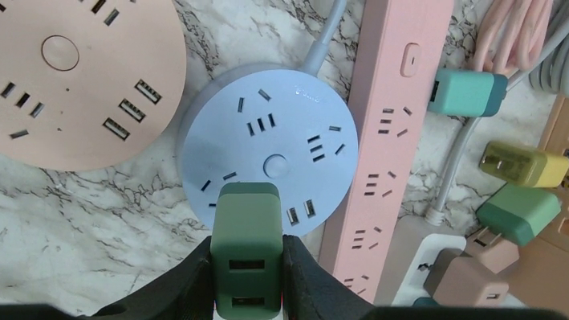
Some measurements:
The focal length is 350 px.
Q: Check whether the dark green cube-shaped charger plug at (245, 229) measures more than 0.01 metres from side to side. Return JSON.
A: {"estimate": true}
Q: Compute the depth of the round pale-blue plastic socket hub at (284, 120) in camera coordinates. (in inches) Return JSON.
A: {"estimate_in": 7.6}
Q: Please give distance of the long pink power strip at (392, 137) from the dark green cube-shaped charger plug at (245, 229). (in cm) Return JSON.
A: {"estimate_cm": 13.8}
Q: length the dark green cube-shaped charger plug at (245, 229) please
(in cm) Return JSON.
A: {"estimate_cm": 5.7}
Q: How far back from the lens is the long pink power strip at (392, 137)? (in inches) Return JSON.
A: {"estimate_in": 8.6}
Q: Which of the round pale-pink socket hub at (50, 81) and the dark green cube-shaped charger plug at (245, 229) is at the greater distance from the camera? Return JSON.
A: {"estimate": "round pale-pink socket hub"}
